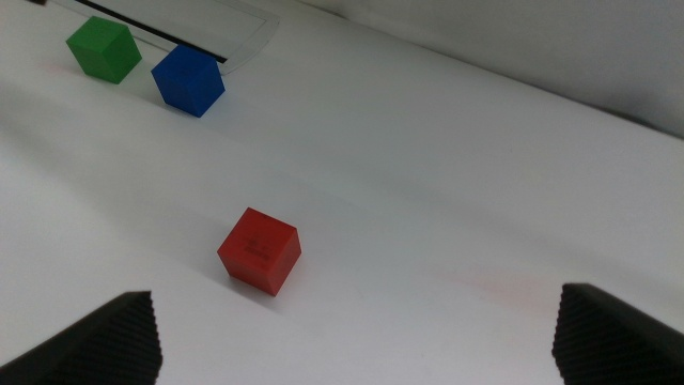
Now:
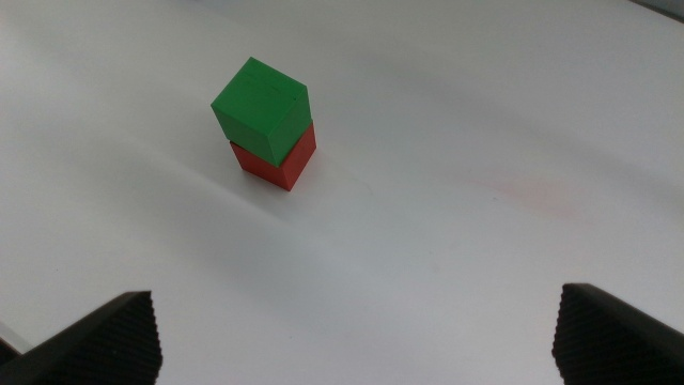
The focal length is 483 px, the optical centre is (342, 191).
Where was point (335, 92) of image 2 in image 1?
[318, 200]
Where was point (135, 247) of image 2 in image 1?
hidden
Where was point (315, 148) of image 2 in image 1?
[298, 257]
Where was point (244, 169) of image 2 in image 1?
[235, 277]
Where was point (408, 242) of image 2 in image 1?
[393, 347]
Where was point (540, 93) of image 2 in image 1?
[509, 197]
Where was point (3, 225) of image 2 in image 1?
out of view
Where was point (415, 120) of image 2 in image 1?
[394, 224]
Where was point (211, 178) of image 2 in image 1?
[197, 287]
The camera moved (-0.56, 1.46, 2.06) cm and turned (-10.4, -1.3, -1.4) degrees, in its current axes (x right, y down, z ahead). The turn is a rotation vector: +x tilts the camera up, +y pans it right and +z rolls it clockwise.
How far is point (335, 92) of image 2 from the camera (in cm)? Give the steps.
Match in image 1: (318, 200)
Lens distortion: small
With the camera's turn undone = (318, 200) rotated by (10.4, 1.3, 1.4) degrees = (330, 111)
Parallax in y = 111 - 92 = 19 px
Pixels from centre = 111 - 191 = -80 px
Depth = (focal length * move down - pixels from centre * move ahead) / parallax = (483 * 1.46 - (-80) * 2.06) / 19 = (705.18 - (-164.8)) / 19 = 869.98 / 19 = 45.8 cm
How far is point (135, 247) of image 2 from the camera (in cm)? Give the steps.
Match in image 1: hidden, so can't triangulate
Depth ~ 41.2 cm
